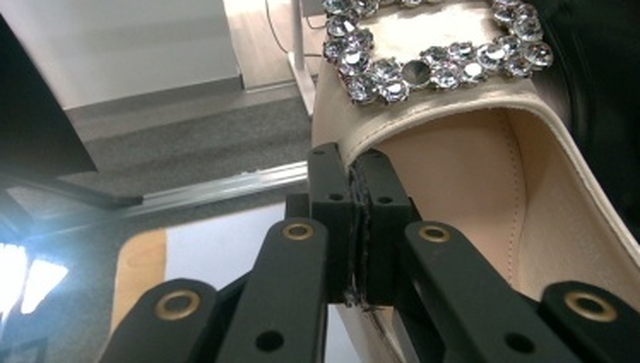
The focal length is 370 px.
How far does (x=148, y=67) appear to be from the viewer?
57.45 inches

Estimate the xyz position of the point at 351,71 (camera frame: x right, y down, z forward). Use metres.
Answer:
(0.010, -0.035, 0.117)

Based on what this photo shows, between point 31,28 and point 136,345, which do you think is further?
point 31,28

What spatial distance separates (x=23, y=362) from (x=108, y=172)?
64.0cm

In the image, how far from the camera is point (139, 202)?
4.005 feet

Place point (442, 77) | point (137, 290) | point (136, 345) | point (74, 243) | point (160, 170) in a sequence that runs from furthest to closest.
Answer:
1. point (160, 170)
2. point (74, 243)
3. point (137, 290)
4. point (442, 77)
5. point (136, 345)

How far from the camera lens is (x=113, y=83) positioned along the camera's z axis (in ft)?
4.786

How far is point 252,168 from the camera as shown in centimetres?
132.5

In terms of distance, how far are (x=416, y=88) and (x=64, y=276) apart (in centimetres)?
127.0

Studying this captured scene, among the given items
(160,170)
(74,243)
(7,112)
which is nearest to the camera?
(7,112)

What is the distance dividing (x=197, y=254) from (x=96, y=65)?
4.457 ft

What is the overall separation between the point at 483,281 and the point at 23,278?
4.462 feet

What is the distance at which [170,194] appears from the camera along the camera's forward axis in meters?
1.246

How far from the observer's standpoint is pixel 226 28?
1451mm

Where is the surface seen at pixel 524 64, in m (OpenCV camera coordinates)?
(0.064, -0.036, 0.115)

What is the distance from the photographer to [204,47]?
1.472 m

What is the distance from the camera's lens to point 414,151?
16.5 cm

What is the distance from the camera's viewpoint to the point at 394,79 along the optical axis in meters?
0.112

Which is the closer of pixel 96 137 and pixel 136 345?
pixel 136 345

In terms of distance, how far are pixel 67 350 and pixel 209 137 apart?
81.3 centimetres

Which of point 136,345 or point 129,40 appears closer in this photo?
point 136,345

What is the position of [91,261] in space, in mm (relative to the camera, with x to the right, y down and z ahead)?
(-684, 238, 1103)

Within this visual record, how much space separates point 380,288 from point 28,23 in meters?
1.603
